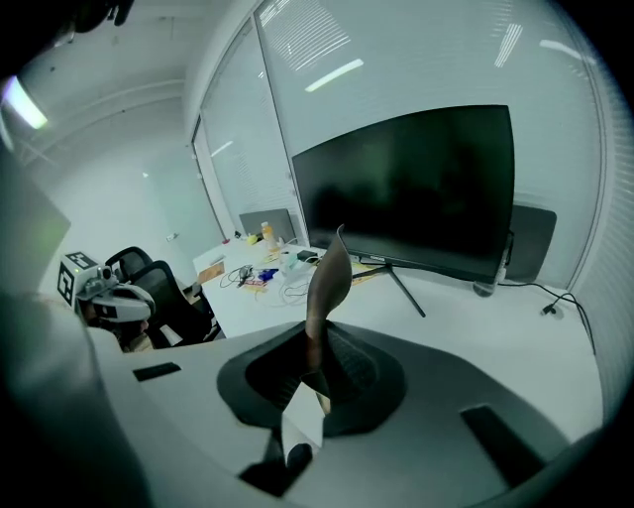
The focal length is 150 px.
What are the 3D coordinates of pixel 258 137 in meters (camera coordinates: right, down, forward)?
(-0.363, -0.698, 0.767)

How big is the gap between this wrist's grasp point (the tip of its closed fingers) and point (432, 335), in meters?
0.364

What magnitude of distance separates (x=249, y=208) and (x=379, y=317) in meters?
1.278

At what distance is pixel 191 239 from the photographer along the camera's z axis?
2133mm

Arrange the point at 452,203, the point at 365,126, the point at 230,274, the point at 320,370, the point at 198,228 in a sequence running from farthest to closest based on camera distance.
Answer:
the point at 198,228 > the point at 230,274 > the point at 365,126 > the point at 452,203 > the point at 320,370

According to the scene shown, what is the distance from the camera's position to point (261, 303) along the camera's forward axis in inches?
21.20

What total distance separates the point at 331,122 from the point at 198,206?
103.71 inches

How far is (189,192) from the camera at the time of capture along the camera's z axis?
1972 millimetres

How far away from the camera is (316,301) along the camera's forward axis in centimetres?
10.6

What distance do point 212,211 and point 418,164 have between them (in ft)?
9.479

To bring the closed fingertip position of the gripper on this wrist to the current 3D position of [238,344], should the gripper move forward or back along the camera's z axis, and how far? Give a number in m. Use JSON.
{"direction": "back", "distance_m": 0.041}

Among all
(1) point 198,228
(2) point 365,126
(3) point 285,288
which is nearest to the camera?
(2) point 365,126

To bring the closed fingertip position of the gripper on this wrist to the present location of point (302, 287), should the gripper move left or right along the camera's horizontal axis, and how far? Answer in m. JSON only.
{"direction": "left", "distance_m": 0.047}

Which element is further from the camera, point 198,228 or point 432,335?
point 198,228

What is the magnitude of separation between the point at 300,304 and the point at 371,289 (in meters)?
0.246

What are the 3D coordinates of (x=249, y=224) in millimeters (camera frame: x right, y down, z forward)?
(-624, -233, 1308)

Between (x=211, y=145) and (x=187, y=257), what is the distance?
6.214 ft

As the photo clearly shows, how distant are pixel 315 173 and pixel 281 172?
1.342 feet

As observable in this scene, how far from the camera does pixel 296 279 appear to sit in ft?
2.057

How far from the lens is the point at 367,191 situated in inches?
14.57

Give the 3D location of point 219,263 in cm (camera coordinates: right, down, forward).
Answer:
(-74.1, 10.3, 102.4)

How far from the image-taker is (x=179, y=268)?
2061 mm

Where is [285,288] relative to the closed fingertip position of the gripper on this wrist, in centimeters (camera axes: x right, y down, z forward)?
(-11.8, 10.2, 48.3)

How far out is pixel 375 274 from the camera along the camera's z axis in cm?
53.3

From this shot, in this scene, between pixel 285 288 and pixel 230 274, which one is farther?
pixel 230 274

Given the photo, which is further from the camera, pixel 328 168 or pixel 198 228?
pixel 198 228

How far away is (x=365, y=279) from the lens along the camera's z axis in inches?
20.71
